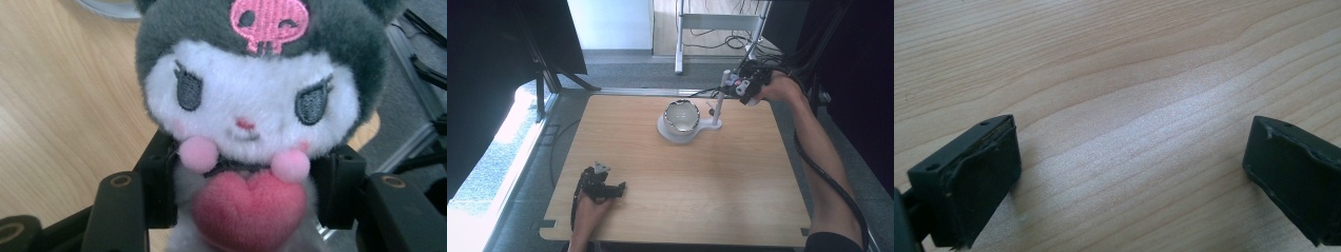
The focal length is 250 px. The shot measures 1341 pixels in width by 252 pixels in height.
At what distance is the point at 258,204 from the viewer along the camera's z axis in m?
0.07

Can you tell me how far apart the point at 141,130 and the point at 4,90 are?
6.13 inches

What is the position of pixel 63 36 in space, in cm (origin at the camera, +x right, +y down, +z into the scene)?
(-18.5, -10.4, 27.5)

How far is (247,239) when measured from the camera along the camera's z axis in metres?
0.07

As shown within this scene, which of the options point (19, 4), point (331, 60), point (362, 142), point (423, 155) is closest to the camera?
point (331, 60)

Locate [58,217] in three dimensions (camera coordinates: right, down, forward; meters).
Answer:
(-0.200, 0.111, 0.293)

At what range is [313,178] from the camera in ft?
0.28

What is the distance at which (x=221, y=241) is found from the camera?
71 millimetres

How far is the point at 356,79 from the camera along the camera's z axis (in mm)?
66

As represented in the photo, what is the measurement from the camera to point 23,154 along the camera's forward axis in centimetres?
27.8

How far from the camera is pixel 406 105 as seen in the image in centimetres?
115.7

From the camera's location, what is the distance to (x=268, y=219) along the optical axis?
6.7cm

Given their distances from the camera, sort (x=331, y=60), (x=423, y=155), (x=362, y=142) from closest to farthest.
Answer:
(x=331, y=60)
(x=362, y=142)
(x=423, y=155)

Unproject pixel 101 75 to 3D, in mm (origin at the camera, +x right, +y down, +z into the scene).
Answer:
(-146, -60, 287)

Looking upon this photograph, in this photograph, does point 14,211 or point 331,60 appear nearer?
point 331,60

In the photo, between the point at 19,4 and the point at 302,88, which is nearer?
the point at 302,88

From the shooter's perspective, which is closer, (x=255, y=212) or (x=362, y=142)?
(x=255, y=212)

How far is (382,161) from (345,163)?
1301 millimetres

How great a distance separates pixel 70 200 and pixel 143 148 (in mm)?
107

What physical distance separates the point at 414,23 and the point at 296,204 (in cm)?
147.6

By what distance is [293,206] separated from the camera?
7.0cm

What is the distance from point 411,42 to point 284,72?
144.4cm

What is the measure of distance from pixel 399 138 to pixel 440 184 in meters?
0.26
